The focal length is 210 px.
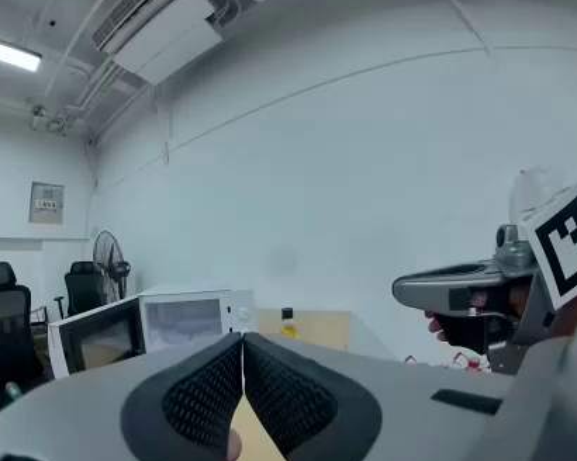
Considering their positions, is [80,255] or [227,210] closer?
[227,210]

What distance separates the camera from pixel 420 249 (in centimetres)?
107.0

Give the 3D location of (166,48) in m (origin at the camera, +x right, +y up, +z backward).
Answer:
(-0.913, 1.536, -1.231)

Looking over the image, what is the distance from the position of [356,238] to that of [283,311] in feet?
2.39

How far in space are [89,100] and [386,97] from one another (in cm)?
295.6

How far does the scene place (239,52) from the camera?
1.51m

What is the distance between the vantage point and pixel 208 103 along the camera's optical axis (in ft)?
5.20

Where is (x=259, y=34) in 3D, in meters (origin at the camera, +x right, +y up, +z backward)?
(-0.158, 1.714, -1.456)

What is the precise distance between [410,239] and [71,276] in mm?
3394

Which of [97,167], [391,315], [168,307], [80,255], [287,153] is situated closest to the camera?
[168,307]

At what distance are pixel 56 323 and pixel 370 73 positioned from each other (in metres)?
1.82

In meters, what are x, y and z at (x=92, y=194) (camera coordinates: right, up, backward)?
(-2.776, 0.539, -2.207)

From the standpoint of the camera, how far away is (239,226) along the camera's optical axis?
4.679ft

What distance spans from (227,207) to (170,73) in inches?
57.05

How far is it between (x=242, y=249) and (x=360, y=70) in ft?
4.66

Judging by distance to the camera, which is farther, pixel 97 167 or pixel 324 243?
pixel 97 167

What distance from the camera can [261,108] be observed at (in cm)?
141.5

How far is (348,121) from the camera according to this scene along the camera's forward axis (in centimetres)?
122.0

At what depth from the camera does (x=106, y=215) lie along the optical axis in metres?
2.08

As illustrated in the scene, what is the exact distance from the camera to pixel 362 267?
1.16 metres

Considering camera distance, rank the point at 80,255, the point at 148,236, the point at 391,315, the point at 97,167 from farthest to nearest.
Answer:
1. the point at 97,167
2. the point at 80,255
3. the point at 148,236
4. the point at 391,315

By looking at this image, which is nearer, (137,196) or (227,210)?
(227,210)

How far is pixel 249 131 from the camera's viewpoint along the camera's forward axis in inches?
56.54
